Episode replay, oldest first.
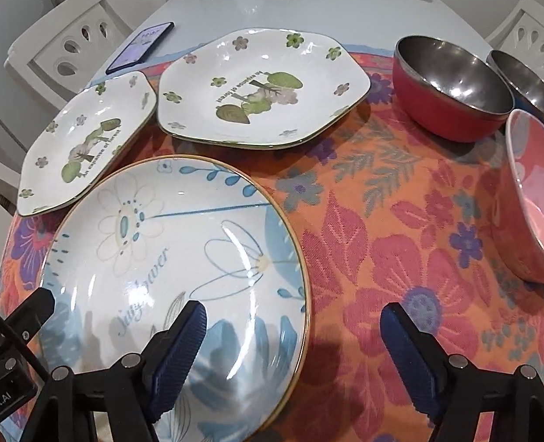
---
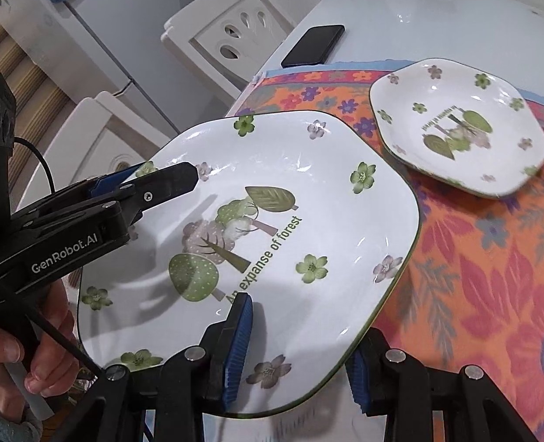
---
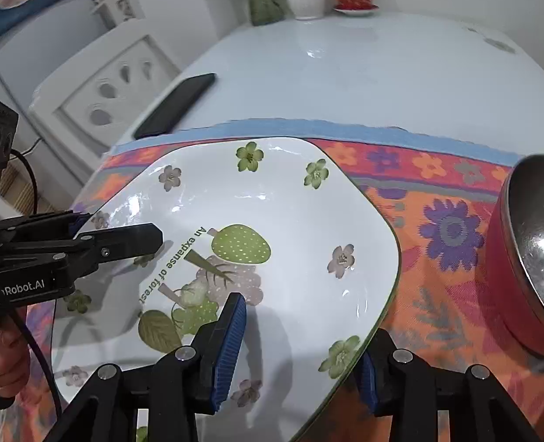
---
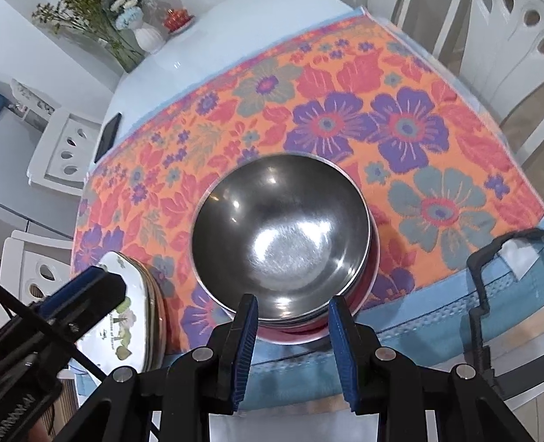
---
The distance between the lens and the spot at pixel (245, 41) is 51 cm.
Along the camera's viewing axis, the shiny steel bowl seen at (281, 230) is 20 cm out.
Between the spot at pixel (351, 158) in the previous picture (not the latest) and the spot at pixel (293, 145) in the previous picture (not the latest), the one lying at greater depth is the spot at pixel (351, 158) in the previous picture (not the latest).
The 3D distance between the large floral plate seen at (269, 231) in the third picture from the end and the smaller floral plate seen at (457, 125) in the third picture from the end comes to 23 cm.
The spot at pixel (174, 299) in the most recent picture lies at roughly 31 cm from the camera.
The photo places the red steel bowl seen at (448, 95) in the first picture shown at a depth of 15 cm.
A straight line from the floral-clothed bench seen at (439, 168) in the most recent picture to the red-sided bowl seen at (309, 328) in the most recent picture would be 20 cm long.
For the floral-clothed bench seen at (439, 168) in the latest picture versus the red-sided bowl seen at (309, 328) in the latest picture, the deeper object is the floral-clothed bench.
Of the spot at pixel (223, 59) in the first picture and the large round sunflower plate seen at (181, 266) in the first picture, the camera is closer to the large round sunflower plate seen at (181, 266) in the first picture.
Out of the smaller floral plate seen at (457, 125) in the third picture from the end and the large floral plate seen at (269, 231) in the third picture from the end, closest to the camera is the large floral plate.
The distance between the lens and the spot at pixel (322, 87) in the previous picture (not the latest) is 30 cm.
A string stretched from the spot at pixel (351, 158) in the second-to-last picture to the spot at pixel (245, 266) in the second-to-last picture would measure 13 cm.
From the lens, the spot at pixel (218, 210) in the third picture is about 17 cm away.
